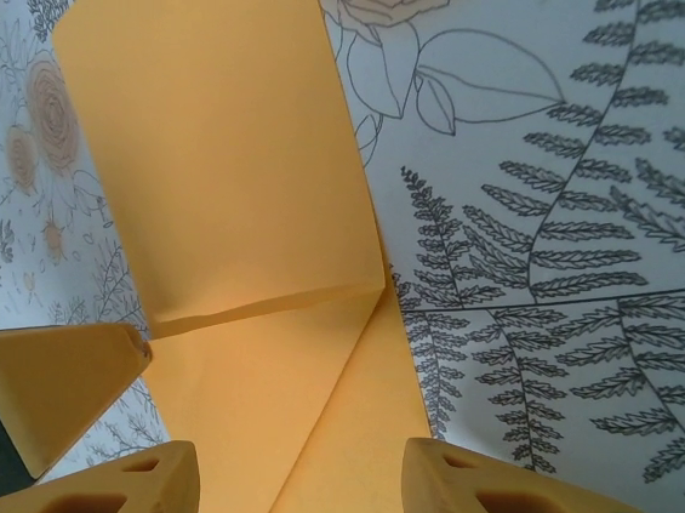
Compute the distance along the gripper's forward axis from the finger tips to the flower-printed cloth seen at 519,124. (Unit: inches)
About 0.5 in.

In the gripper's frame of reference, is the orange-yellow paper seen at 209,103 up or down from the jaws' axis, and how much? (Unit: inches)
The TCP, moving up or down in the tool frame to center on the orange-yellow paper seen at 209,103, needs to go 2.4 in up.

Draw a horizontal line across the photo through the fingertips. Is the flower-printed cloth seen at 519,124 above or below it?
The flower-printed cloth seen at 519,124 appears above the fingertips in the photo.

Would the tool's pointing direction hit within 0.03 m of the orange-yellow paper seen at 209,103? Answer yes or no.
No

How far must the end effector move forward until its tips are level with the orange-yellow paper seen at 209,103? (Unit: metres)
Something like 0.061 m.

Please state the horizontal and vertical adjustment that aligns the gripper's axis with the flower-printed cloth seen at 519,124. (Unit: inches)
It's 1.4 in to the right and 2.4 in up in the gripper's frame.

